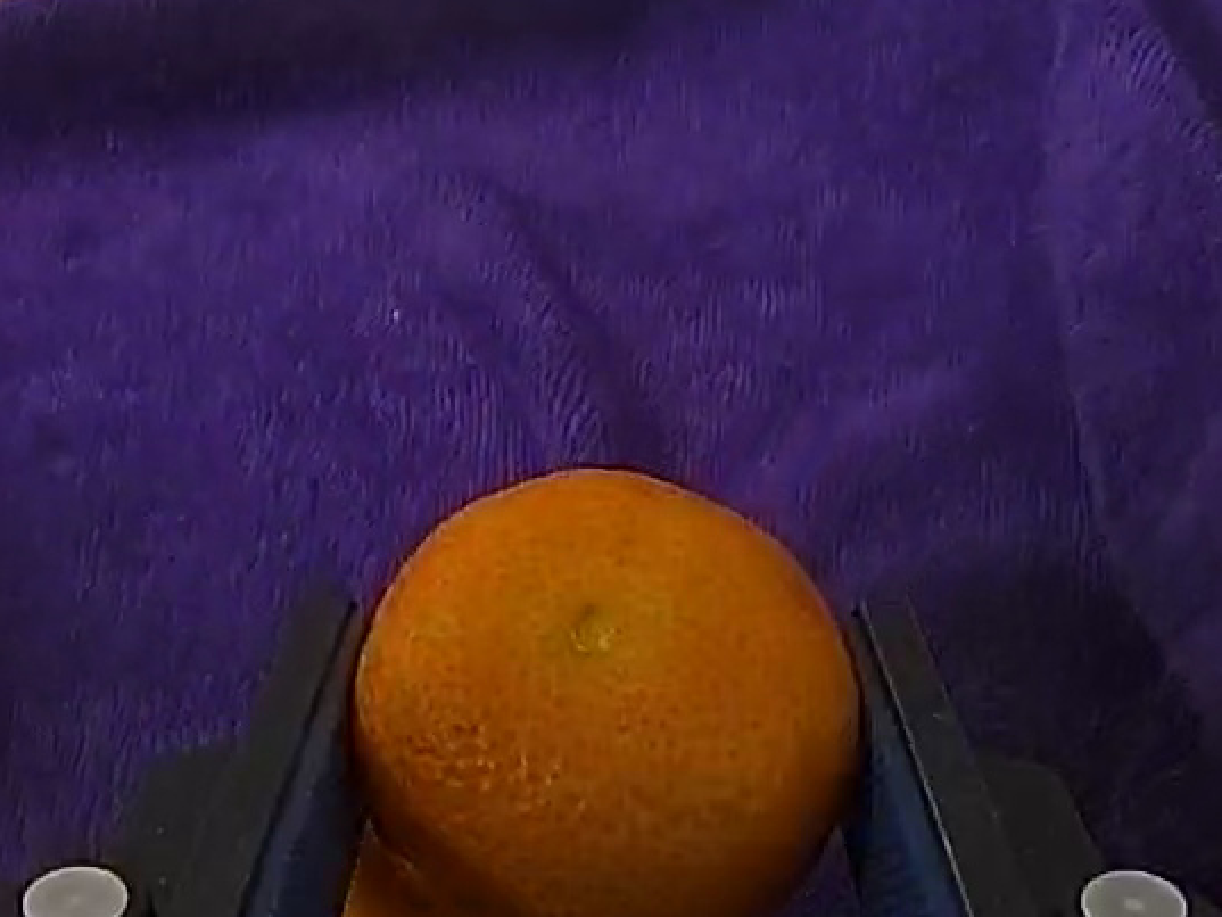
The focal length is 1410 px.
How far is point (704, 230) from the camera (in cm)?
20.0
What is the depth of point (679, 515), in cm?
10.9
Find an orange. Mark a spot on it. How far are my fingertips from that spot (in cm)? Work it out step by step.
Where the fingertips would meet: pixel (617, 670), depth ~ 12.9 cm
Orange: pixel (608, 688), depth ~ 9.7 cm
Ahead = object depth - fingertip depth = 9.7 - 12.9 = -3.2 cm
Right of the fingertips ~ -0.1 cm
Down from the fingertips ~ -0.8 cm
Straight-line distance = sqrt(ahead**2 + right**2 + down**2) = sqrt((-3.2)**2 + (-0.1)**2 + (-0.8)**2) = 3.3 cm
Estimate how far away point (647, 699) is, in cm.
9.6
